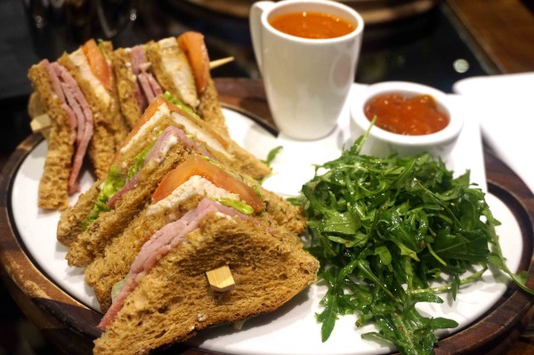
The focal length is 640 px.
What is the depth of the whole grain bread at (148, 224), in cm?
34.0
